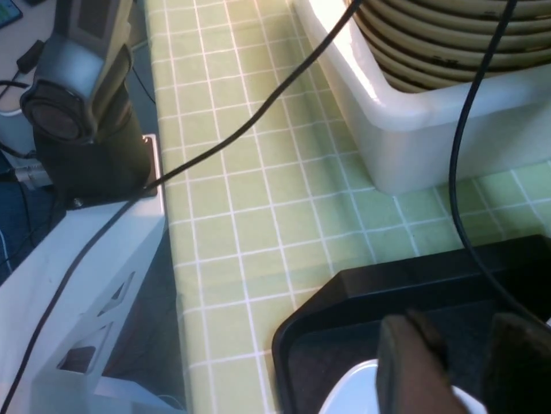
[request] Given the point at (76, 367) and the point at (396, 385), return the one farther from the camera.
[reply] Between the point at (76, 367) and the point at (396, 385), the one lying at greater depth is the point at (76, 367).
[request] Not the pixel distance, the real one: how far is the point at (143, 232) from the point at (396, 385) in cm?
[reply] distance from the point at (143, 232) to the point at (396, 385) is roughly 46.2 cm
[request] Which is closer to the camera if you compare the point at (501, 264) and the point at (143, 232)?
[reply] In this photo, of the point at (501, 264) and the point at (143, 232), the one closer to the camera is the point at (501, 264).
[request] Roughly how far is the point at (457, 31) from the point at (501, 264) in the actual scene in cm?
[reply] The estimated distance from the point at (501, 264) to the point at (457, 31) is 18.3 cm.
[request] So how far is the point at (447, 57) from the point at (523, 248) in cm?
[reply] A string stretched from the point at (447, 57) to the point at (523, 248) would measure 16.4 cm.
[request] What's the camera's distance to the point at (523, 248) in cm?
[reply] Seen from the camera, the point at (523, 248) lies at a depth of 42.9 cm.
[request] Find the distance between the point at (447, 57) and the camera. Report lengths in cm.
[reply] As far as I can tell, the point at (447, 57) is 40.4 cm from the camera.
